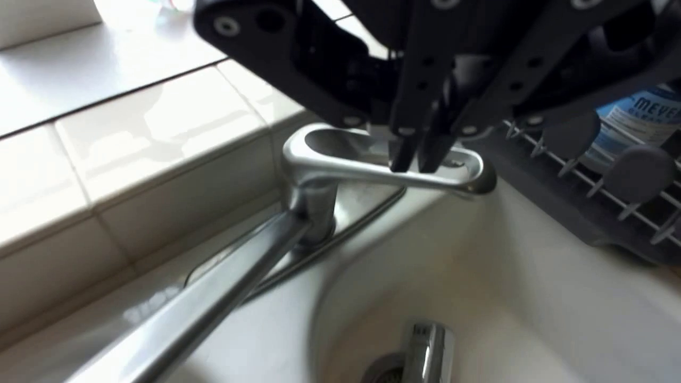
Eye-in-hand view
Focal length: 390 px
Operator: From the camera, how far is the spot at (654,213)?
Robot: Approximately 0.296 m.
